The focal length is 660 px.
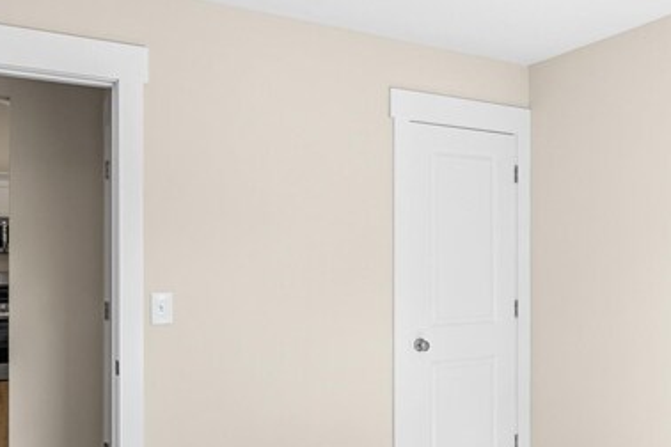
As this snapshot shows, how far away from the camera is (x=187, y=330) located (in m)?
2.65

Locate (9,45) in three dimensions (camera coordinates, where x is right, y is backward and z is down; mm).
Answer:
(-1146, -2384, -625)

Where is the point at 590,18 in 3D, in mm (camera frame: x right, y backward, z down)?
(1108, -2897, -887)

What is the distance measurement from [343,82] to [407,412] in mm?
1601

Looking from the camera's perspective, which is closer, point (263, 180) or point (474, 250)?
point (263, 180)

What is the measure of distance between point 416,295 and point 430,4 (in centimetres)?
133

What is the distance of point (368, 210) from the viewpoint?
3.09 m

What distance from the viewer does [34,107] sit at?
351 centimetres

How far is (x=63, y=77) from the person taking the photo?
250 centimetres

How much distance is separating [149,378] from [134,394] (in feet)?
0.28

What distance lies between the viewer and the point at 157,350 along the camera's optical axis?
8.48 ft

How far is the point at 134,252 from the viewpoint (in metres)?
2.55

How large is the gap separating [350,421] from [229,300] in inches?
32.5

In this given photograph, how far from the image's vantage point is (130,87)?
258cm

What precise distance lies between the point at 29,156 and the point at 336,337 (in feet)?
6.20

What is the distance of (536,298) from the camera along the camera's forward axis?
3506 mm

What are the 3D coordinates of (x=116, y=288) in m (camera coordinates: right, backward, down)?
(-0.84, -2.54, 0.25)

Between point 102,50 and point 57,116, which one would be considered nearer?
point 102,50

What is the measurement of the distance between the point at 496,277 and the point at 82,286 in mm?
2222

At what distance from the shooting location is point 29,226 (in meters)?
3.47
